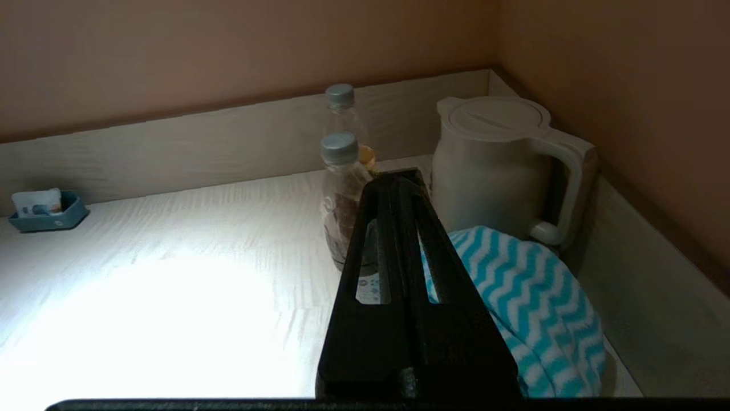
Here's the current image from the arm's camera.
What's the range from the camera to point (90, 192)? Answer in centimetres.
That's 75.9 cm.

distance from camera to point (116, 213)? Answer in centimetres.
Looks like 73.6 cm.

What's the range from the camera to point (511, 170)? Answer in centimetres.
Roughly 39.6 cm from the viewpoint.

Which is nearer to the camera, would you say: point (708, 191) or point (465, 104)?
Point (708, 191).

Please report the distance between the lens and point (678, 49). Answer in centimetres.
Depth: 27.3 cm.

